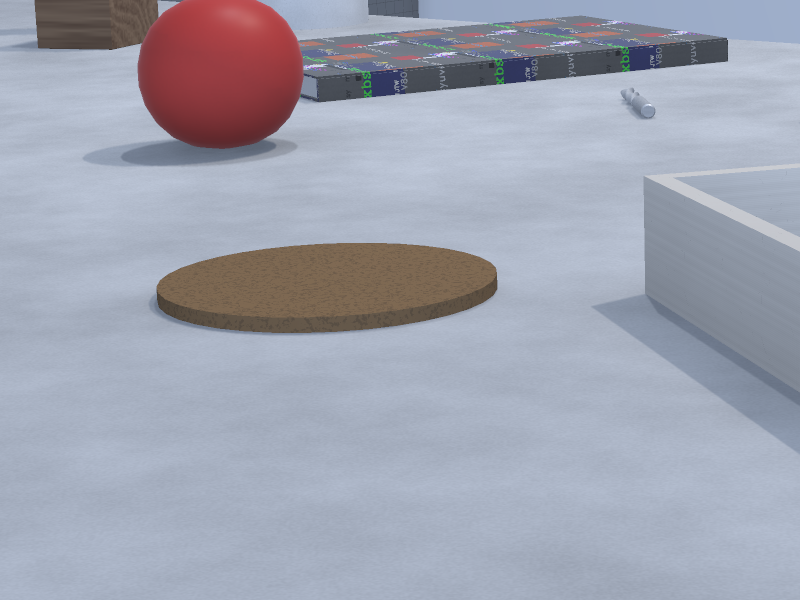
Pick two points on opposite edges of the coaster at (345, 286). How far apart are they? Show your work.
Physical span: about 9.0 cm
Opposite edges: (157, 295), (496, 280)
Apparent span = sqrt((496 - 157)^2 + (295 - 280)^2) = 339 px
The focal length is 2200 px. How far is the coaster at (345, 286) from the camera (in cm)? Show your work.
Distance = focal length * physical span / apparent span = 2200 * 9.0 / 339 = 58.4 cm
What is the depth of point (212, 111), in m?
0.81
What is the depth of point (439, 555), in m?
0.39
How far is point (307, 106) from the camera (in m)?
0.95
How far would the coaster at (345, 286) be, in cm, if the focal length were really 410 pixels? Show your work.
Distance = focal length * physical span / apparent span = 410 * 9.0 / 339 = 10.9 cm
